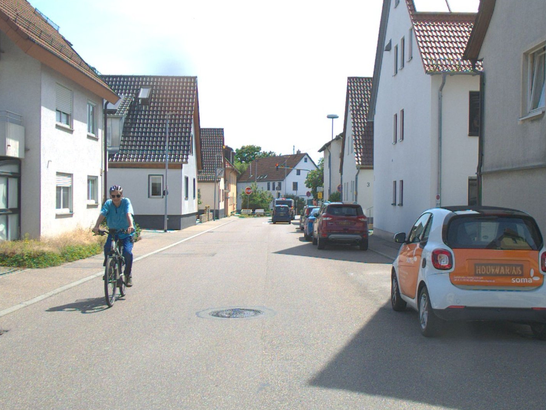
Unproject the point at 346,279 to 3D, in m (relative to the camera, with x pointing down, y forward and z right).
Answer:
(1.50, 13.13, 1.56)

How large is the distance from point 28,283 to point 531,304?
30.2 ft

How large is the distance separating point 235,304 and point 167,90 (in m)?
33.6

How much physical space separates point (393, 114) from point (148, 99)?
20867 millimetres

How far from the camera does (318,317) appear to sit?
861cm

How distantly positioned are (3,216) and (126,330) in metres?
11.5

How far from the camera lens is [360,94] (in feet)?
132

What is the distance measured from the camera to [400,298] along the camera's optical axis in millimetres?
9289

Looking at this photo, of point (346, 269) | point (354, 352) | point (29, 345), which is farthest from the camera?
point (346, 269)

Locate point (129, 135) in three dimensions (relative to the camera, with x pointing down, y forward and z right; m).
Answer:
(-4.10, 39.15, -8.93)

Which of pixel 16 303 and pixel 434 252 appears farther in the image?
pixel 16 303

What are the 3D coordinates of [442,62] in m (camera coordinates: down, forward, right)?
(-4.49, 20.57, 5.62)

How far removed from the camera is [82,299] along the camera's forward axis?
413 inches

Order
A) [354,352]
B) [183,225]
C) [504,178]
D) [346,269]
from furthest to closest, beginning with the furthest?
[183,225]
[346,269]
[504,178]
[354,352]

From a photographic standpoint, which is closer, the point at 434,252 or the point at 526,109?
the point at 434,252

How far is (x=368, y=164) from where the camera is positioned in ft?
121

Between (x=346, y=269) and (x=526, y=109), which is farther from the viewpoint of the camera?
(x=346, y=269)

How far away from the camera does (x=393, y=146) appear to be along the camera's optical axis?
89.5 feet

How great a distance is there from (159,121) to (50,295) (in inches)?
1175

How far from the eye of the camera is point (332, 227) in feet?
72.2

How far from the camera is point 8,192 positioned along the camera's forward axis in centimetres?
1787

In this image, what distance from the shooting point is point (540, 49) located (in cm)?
1281

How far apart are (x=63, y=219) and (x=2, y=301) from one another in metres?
10.9
